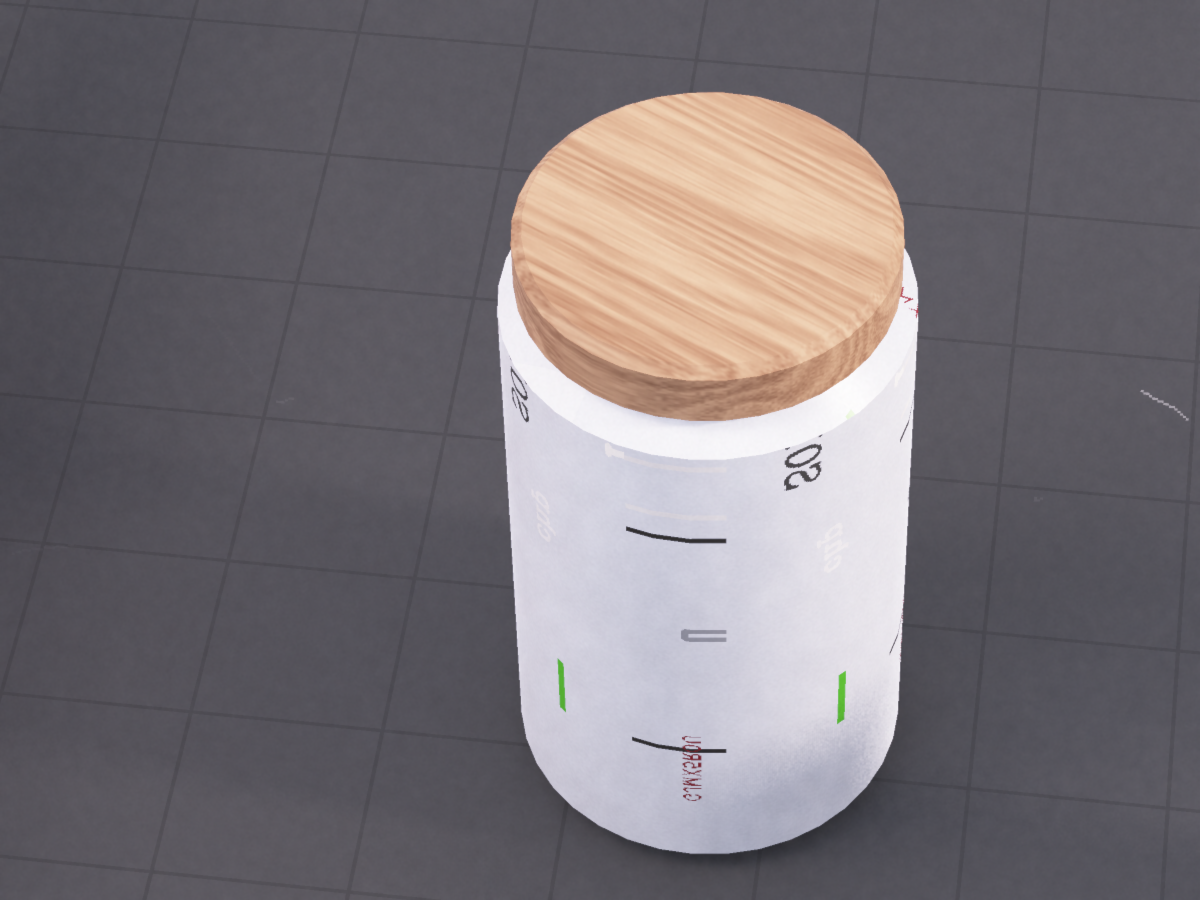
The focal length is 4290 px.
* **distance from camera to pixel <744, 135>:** 797 mm.
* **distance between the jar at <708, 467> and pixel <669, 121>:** 69 mm.
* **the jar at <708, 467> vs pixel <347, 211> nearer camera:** The jar at <708, 467>.
